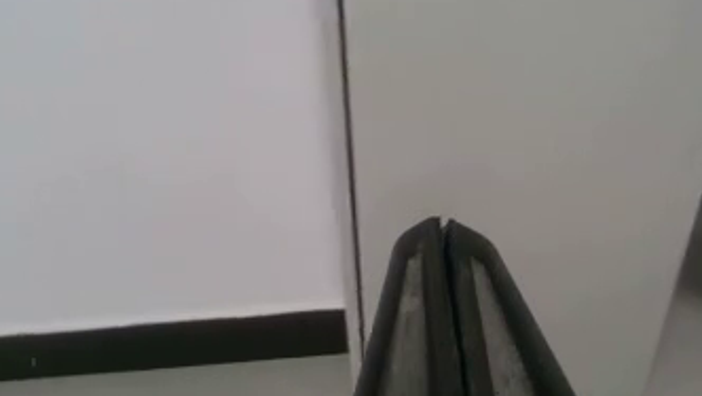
Depth reading at point 244,333? Roughly is fine. Don't use digits. eight hundred twenty-six millimetres
depth from camera for point 328,248
Roughly is fine. Don't use digits. seven hundred eighty-four millimetres
If I'm looking through this camera, how far away is point 561,151? Roughly is fine. Don't use digits. four hundred forty-one millimetres
